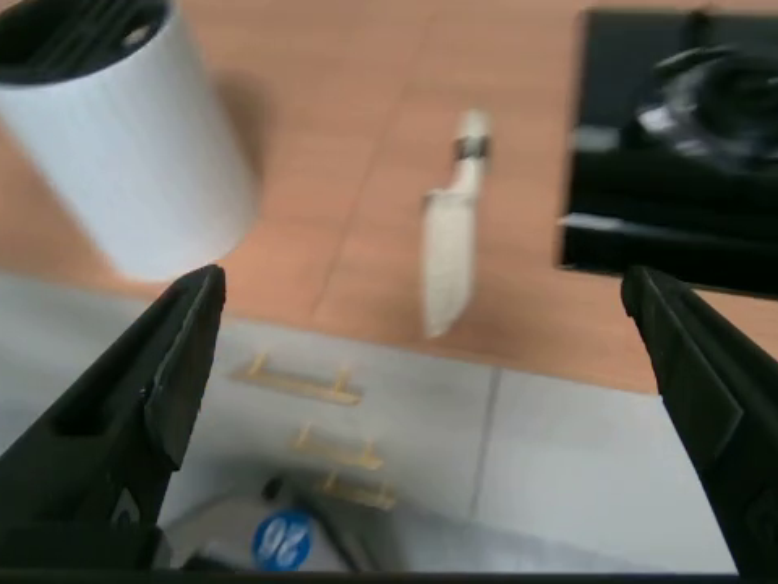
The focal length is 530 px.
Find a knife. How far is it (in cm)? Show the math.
Location: (451, 227)
Opposite edges: (424, 220), (475, 226)
Size in the image = √((475 − 424)² + (226 − 220)²) = 51 px
Real size ≈ 4.6 cm
Distance = focal length × real size ÷ size in the image = 530 × 4.6 ÷ 51 = 47.8 cm
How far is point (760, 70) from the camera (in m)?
0.533
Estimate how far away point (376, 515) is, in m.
1.098
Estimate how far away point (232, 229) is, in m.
0.479
